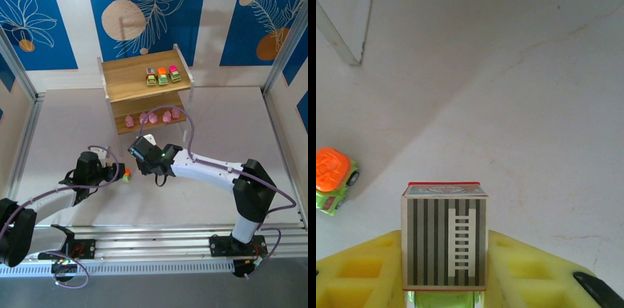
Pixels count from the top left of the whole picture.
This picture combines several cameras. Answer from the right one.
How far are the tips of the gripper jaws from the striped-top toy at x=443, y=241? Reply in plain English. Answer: Straight-line range from the fingertips to the striped-top toy at x=443, y=241: 1.8 centimetres.
